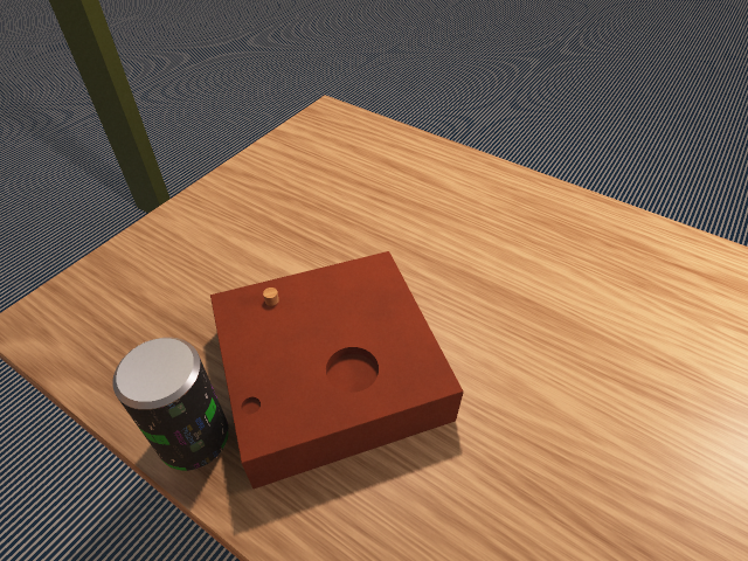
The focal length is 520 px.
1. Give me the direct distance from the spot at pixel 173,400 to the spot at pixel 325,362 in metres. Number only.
0.14
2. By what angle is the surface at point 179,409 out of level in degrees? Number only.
90
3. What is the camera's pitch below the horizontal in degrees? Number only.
48
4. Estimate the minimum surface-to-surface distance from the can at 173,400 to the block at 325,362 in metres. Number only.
0.01
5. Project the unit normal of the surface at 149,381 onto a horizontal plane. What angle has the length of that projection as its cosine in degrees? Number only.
90
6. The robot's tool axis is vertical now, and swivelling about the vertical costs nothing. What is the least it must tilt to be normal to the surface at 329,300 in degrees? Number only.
0
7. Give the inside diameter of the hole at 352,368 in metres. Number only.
0.05
